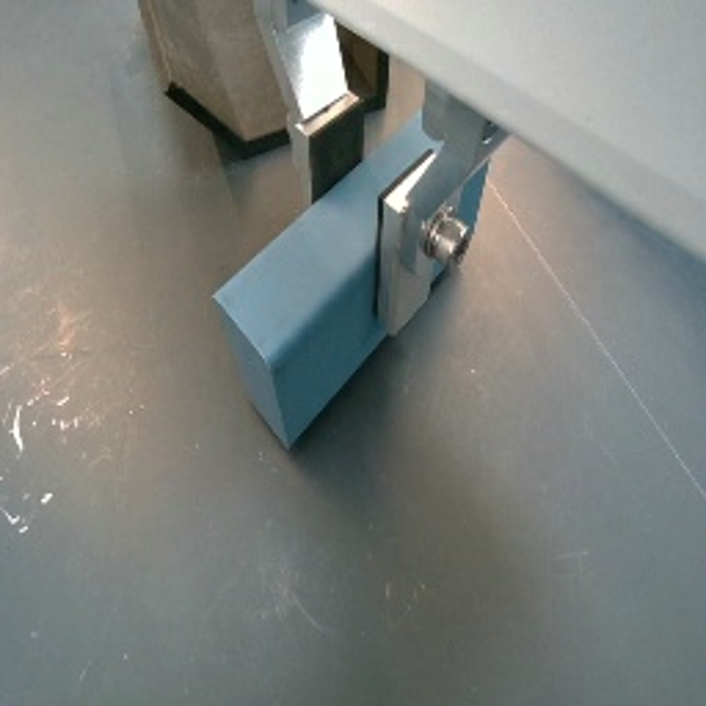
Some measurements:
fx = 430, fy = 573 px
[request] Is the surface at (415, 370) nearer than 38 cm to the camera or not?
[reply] Yes.
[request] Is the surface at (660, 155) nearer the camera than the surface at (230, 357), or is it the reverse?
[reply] The surface at (660, 155).
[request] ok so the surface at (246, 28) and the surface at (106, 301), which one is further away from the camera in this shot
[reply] The surface at (246, 28).
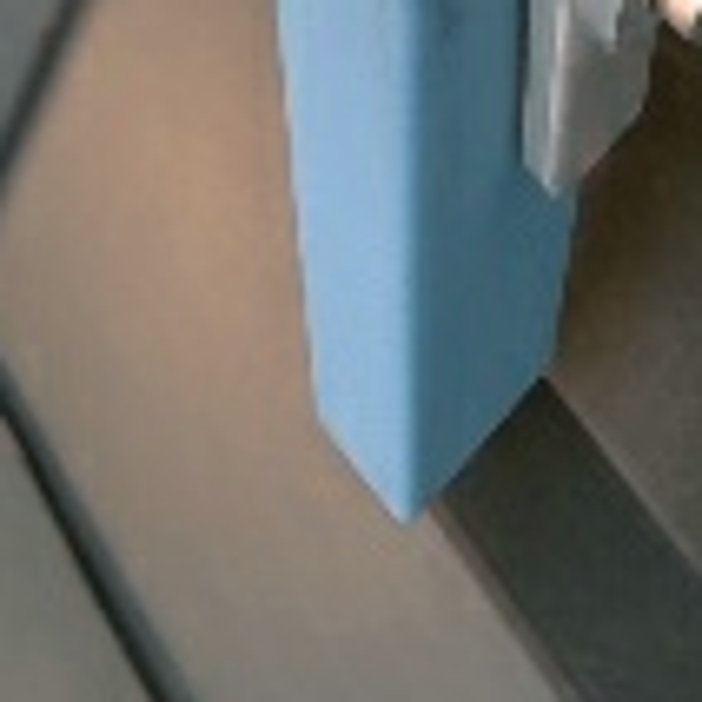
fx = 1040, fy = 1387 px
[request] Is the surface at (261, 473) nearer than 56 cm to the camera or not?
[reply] Yes.
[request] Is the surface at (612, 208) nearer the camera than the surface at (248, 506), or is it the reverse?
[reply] The surface at (612, 208).
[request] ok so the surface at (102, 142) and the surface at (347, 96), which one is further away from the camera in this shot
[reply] The surface at (102, 142).
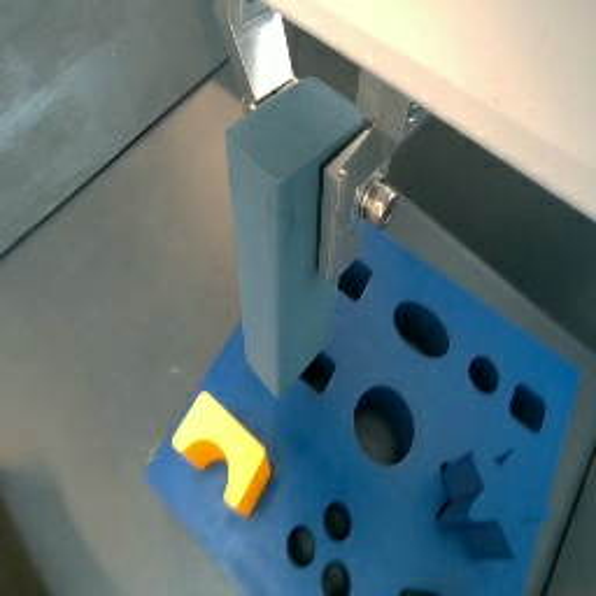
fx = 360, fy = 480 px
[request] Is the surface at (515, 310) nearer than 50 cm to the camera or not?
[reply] Yes.
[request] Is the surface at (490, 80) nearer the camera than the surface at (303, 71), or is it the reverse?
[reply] The surface at (490, 80).
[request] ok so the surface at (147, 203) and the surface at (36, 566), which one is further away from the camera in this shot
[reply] The surface at (147, 203).
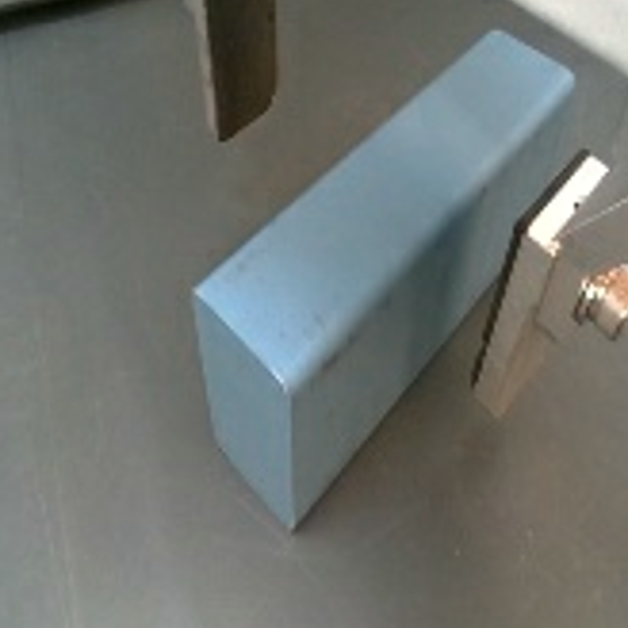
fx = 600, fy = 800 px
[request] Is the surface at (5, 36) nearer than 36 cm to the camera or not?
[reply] Yes.
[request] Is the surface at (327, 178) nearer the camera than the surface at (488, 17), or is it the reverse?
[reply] The surface at (327, 178).
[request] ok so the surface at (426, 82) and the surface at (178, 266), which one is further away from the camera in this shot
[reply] The surface at (426, 82).
